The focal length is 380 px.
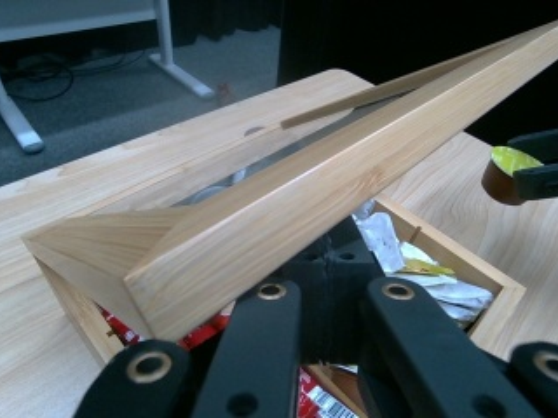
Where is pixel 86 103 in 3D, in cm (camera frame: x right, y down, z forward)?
(-84.0, -46.0, 163.1)

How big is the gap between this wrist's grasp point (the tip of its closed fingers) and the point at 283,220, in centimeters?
3.8

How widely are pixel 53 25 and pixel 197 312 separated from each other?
1.86m

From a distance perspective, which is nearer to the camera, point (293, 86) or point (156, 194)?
point (156, 194)

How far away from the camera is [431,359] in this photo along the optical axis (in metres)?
0.06

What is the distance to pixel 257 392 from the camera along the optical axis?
0.164 ft

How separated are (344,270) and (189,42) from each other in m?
2.42

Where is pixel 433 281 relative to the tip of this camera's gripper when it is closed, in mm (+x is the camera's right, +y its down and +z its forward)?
(91, 39, 131)

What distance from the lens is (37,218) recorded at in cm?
33.8

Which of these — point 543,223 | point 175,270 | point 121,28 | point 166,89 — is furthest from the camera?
point 121,28

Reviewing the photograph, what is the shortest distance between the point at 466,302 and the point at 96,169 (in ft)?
1.18

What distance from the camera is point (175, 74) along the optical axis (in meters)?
1.86

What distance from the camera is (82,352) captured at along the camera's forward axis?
0.26 m

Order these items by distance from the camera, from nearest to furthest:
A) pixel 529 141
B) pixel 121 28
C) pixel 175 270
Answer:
pixel 175 270, pixel 529 141, pixel 121 28

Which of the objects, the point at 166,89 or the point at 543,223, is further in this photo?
the point at 166,89

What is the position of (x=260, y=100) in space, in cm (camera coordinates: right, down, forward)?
(-2.6, -15.4, 53.4)

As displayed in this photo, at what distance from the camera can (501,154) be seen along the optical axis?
308mm

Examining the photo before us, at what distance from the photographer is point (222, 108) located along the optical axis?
50.4 cm

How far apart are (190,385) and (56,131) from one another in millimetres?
1692

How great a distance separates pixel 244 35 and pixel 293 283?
8.443ft

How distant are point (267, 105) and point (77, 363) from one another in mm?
388

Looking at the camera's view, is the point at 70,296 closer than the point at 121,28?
Yes

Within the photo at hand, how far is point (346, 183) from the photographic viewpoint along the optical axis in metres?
0.09

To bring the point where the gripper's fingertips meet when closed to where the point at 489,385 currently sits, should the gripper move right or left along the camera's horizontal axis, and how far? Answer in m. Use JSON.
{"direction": "right", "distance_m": 0.019}

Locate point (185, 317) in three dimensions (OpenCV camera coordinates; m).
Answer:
(-0.016, 0.019, 0.065)

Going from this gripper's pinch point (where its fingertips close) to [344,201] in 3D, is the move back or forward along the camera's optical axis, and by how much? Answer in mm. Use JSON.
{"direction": "back", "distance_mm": 27}

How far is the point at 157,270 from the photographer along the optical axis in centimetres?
6.1
